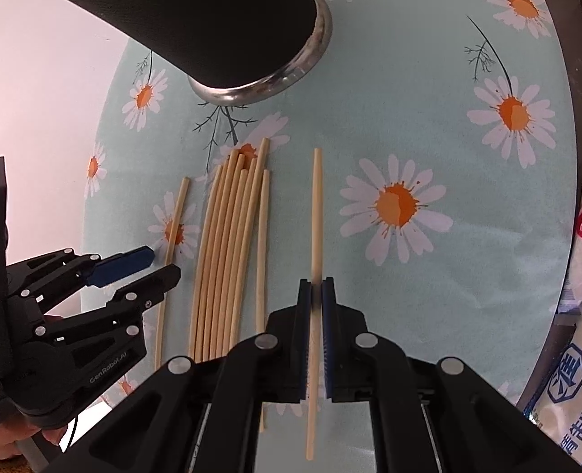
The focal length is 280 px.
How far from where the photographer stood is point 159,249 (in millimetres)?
201

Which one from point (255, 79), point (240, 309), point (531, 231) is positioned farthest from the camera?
point (240, 309)

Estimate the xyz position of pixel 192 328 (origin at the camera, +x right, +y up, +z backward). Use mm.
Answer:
(-74, -69, -191)

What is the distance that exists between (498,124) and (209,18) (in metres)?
0.165

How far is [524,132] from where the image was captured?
11.2 cm

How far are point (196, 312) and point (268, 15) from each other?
194 millimetres

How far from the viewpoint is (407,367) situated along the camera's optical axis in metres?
0.066

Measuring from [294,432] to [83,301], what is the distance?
0.269 meters

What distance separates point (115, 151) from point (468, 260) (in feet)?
0.974

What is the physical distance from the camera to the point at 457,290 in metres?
0.133

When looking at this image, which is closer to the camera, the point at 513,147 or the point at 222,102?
the point at 513,147

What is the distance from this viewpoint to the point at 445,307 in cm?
13.6

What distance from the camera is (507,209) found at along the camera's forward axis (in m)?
0.120

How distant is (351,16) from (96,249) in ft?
1.008

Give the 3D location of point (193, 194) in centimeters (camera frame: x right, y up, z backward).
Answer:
(-7.0, 2.9, -18.7)

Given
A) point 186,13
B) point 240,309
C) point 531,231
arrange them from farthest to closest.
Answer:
1. point 240,309
2. point 531,231
3. point 186,13

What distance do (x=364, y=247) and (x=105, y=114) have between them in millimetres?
287

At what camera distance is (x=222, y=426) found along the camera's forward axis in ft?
0.168

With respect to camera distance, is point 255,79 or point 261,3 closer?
point 261,3

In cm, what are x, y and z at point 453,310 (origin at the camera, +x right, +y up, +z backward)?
(9.1, -4.4, -13.4)

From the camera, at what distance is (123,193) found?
0.215 meters

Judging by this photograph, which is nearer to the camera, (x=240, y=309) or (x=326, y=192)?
(x=326, y=192)

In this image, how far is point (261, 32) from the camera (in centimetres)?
11.8
